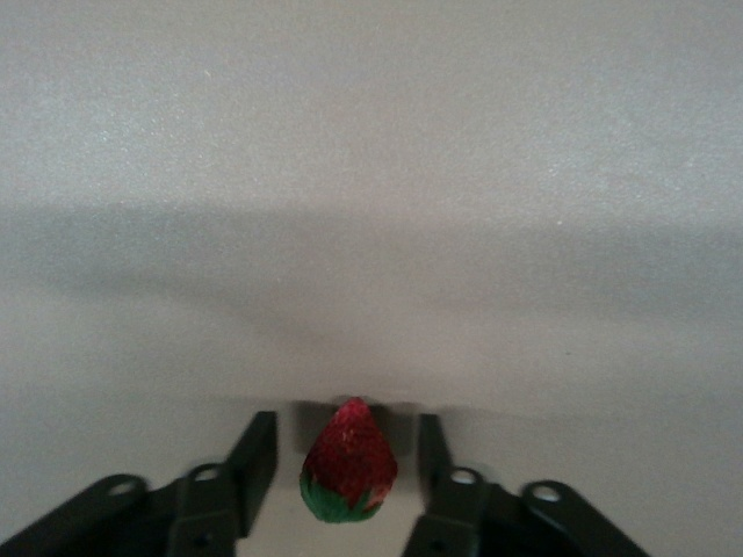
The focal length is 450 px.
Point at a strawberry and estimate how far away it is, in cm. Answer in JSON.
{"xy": [350, 463], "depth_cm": 14.2}
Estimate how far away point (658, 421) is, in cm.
15.7
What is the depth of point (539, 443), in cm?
16.1
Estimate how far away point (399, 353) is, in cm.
15.8
